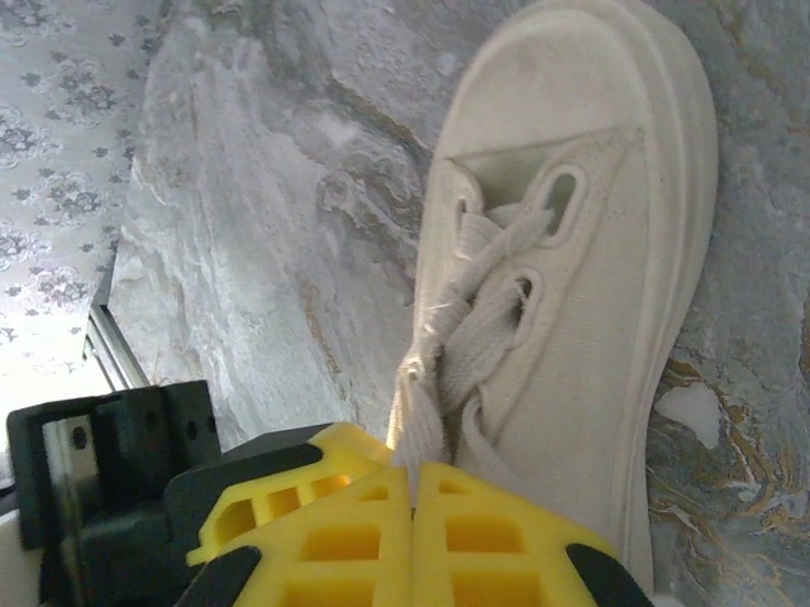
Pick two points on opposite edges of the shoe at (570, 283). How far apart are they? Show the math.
Real size ≈ 9.2 cm
Endpoints: (419, 259), (689, 303)
Apparent size = √((689 - 419)² + (303 - 259)²) = 274 px
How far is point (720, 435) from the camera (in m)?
0.160
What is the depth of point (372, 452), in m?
0.137
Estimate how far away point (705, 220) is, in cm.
14.8
